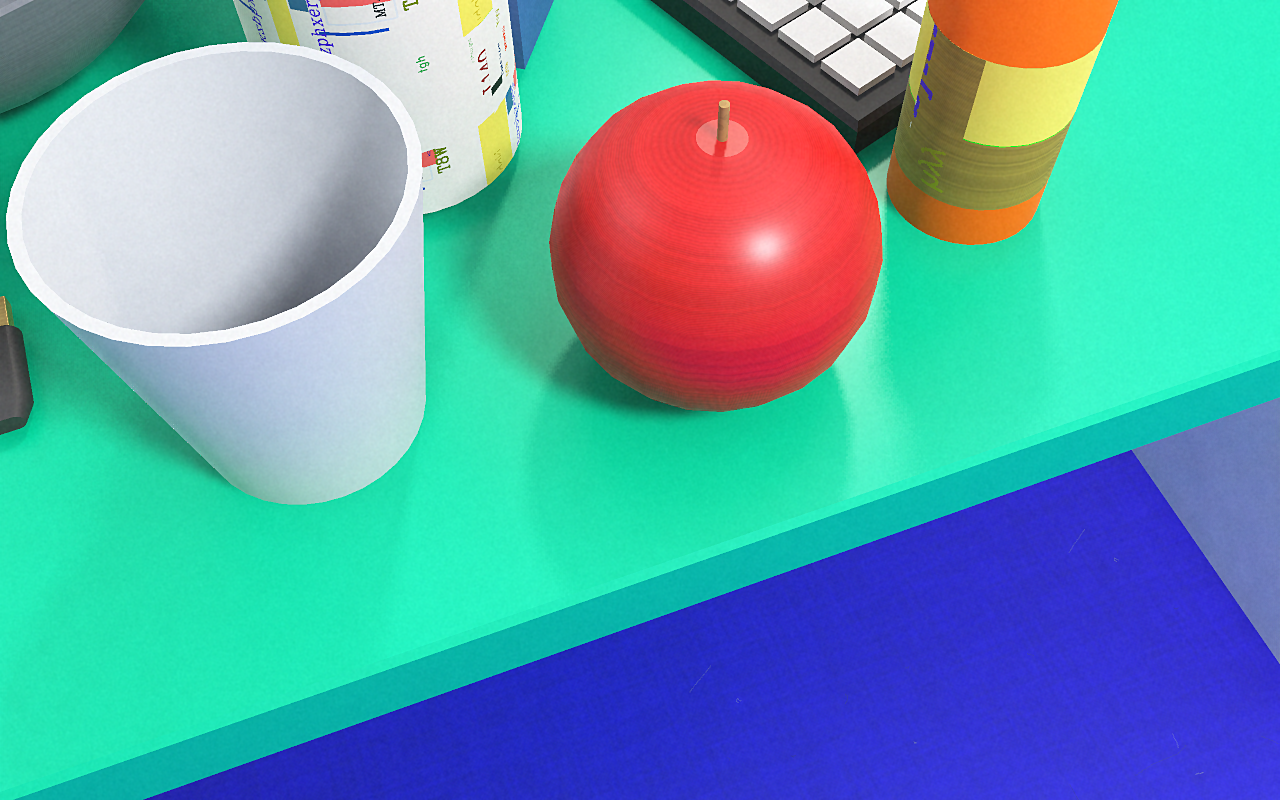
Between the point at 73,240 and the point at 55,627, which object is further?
the point at 55,627

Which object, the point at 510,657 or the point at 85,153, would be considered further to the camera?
the point at 510,657

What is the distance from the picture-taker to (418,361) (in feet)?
0.98

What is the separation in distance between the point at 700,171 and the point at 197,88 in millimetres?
117

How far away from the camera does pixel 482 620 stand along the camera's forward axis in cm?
29.3

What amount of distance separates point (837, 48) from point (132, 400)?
9.17 inches

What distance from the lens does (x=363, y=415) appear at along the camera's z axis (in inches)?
11.11

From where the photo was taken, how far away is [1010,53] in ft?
0.97

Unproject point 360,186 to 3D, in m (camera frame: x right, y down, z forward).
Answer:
(-0.068, -0.052, 0.296)

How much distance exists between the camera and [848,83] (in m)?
0.37

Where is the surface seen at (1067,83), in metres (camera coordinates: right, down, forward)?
(0.108, -0.080, 0.308)

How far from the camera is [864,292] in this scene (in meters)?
0.29

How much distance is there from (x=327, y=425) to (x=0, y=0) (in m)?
0.24

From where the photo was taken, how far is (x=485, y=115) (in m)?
0.34

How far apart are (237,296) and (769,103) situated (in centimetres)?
14.8

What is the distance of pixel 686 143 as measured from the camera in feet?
0.90

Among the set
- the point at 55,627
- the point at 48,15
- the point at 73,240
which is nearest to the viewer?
the point at 73,240

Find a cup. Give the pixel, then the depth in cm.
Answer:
(237, 240), 31.2 cm
